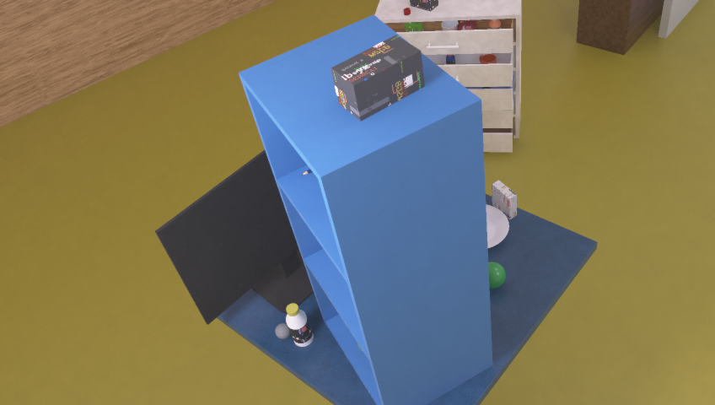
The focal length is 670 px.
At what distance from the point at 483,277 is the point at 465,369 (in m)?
0.296

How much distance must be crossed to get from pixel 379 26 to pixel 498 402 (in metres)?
1.699

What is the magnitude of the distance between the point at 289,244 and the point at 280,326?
8.56 inches

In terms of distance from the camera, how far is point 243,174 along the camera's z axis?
5.107 ft

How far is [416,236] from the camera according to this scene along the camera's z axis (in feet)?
3.804

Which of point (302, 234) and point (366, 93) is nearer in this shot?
point (366, 93)

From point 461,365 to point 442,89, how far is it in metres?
0.704

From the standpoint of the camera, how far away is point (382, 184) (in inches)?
41.08

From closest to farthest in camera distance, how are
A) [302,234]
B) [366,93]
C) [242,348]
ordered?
[366,93] < [302,234] < [242,348]

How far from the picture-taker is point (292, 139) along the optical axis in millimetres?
1046

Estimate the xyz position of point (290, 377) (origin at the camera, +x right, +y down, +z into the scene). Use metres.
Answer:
(-0.269, 0.701, 2.697)

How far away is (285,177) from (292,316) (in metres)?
0.417

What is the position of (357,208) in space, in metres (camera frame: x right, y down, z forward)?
(-0.001, 0.010, 1.049)

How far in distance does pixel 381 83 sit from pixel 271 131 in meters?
0.337

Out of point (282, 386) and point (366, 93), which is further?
point (282, 386)

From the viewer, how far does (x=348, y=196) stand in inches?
40.29

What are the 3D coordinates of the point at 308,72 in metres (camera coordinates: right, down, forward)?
(-0.086, -0.225, 1.170)

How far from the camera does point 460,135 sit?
1.064m

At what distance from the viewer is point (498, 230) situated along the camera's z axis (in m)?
1.853

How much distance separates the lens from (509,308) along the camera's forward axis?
5.514ft

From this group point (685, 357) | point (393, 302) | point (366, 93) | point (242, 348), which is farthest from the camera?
point (242, 348)

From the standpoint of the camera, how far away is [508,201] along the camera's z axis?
6.039 ft

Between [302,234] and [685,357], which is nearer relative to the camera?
[302,234]
